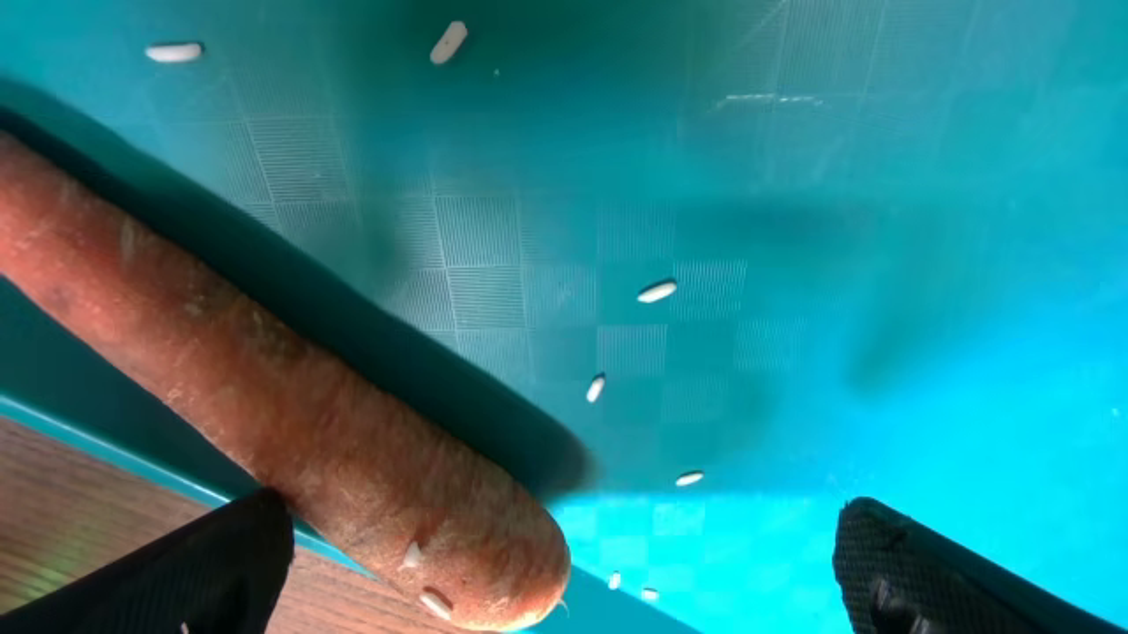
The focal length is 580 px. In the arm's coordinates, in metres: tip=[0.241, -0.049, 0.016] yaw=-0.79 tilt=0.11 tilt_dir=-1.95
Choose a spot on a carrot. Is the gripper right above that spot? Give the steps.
Carrot: pixel (406, 499)
Going straight down, the gripper lands at: (555, 421)
Error right in the image ≈ -0.025 m
Error up in the image ≈ 0.003 m
Image right, in the arm's axes = (cos(yaw), sin(yaw)) = (cos(-0.79), sin(-0.79)) = (0.704, -0.710)
Image up, in the arm's axes = (-sin(yaw), cos(yaw)) = (0.710, 0.704)
Move = error right · image right + error up · image up = -0.025 · (0.704, -0.710) + 0.003 · (0.710, 0.704) = (-0.015, 0.020) m
New position = tip + move = (0.241, -0.049) + (-0.015, 0.020) = (0.226, -0.029) m
Distance to move = √((-0.015)² + 0.020²) = 0.025 m
Lined up (within 0.02 m)? 0.025 ≥ 0.02, so no
